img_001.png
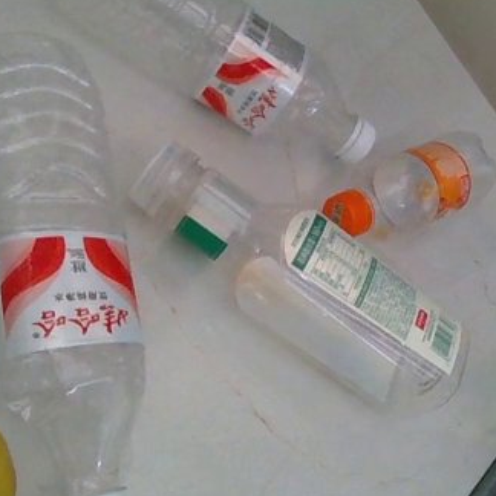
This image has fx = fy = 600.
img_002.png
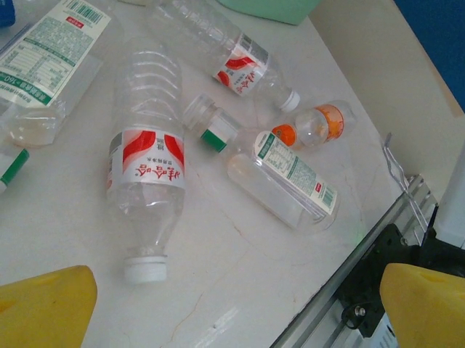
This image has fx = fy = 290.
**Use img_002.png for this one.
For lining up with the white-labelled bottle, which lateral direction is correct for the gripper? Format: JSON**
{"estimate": "left"}

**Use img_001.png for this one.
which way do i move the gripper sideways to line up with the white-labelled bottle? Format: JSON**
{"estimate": "left"}

